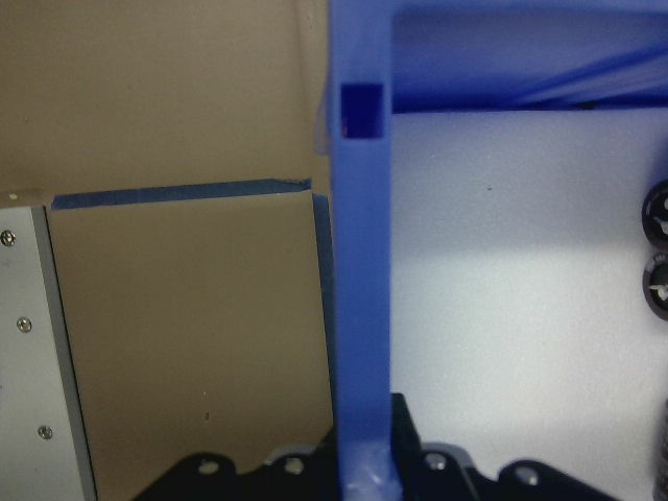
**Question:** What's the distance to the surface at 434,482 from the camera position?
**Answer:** 10.5 centimeters or so.

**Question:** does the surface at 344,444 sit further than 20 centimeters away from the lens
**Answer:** nope

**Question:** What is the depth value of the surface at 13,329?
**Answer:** Approximately 33.6 centimeters.

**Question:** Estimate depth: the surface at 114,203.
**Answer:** Roughly 32.5 centimeters.

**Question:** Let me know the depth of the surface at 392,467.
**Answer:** Estimated at 11.5 centimeters.

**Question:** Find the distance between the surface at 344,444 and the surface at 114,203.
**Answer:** Somewhere around 27.3 centimeters.

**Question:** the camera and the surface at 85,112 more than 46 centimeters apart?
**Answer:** nope

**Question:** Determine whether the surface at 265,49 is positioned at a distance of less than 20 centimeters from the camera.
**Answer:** nope

